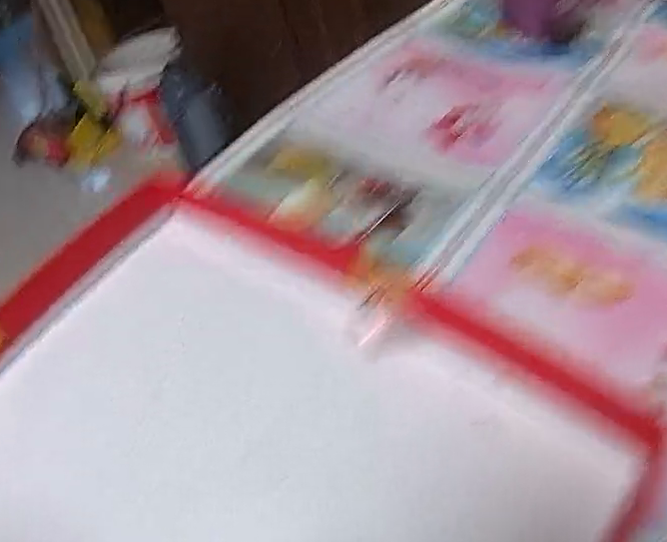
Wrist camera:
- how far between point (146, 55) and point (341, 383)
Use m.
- 1.747 m
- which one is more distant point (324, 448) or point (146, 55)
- point (146, 55)
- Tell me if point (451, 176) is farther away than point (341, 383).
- yes
